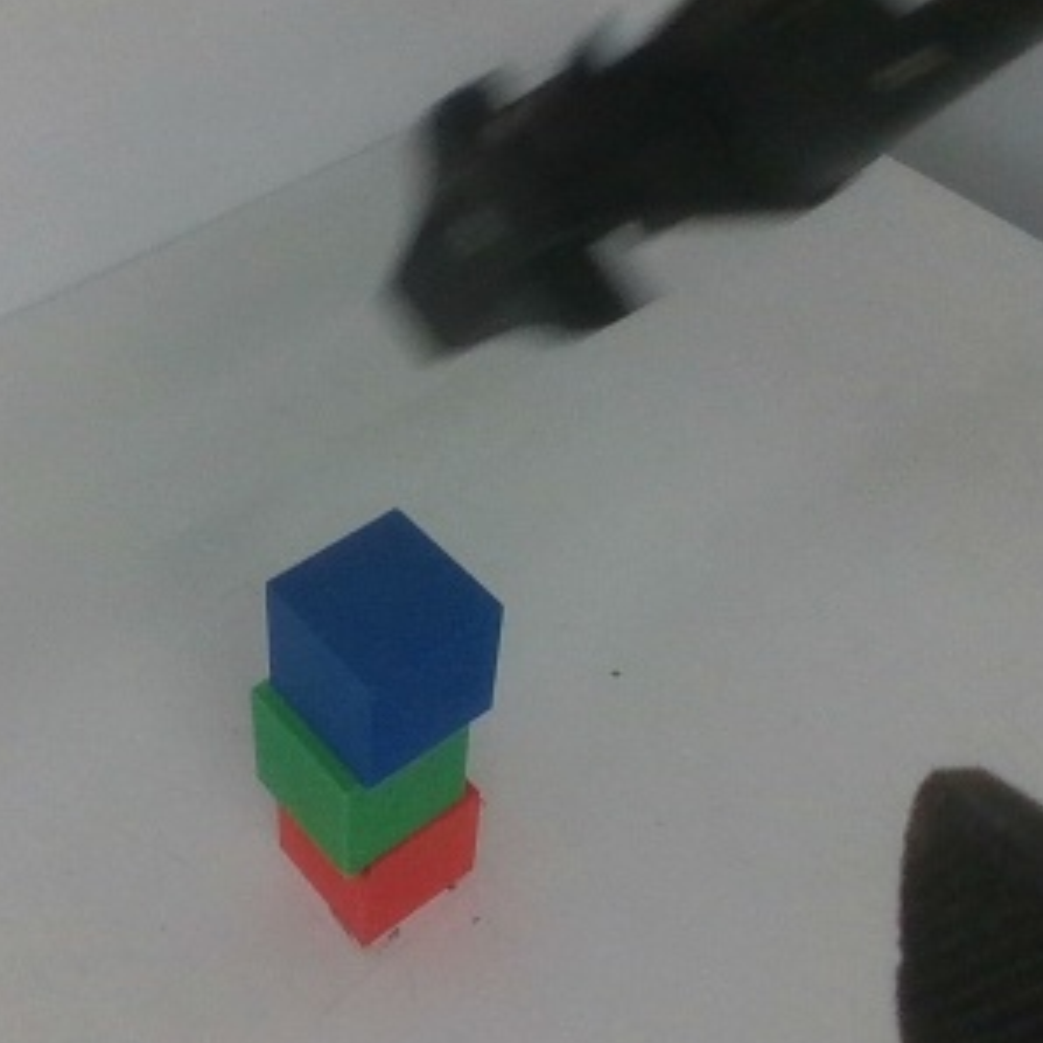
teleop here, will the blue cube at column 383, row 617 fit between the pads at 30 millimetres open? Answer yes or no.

No

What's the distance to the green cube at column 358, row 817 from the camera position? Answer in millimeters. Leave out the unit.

490

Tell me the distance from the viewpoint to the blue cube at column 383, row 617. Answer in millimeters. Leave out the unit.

460

